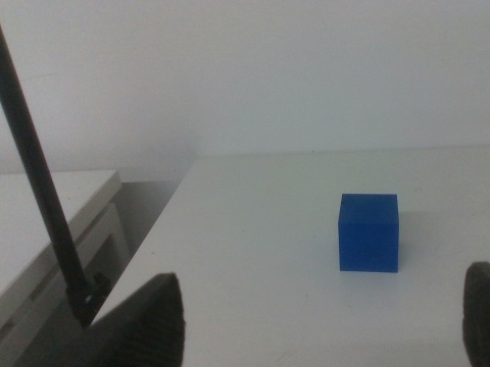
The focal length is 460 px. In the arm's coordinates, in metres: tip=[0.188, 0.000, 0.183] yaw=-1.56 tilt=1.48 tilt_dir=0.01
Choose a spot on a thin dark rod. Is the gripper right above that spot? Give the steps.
Thin dark rod: at (42, 174)
Where the gripper would land: below the image
Offset right in the image ≈ -0.248 m
Offset up in the image ≈ 0.285 m
Image right, in the arm's axes = (cos(yaw), sin(yaw)) = (cos(-1.56), sin(-1.56)) = (0.011, -1.000)
Image up, in the arm's axes = (-sin(yaw), cos(yaw)) = (1.000, 0.011)
Move = offset right × image right + offset up × image up = -0.248 × (0.011, -1.000) + 0.285 × (1.000, 0.011) = (0.282, 0.251) m
Target = tip + move = (0.188, 0.000) + (0.282, 0.251) = (0.470, 0.251) m
Length of the move = √(0.282² + 0.251²) = 0.378 m
Lined up (within 0.02 m)? 0.378 ≥ 0.02, so no
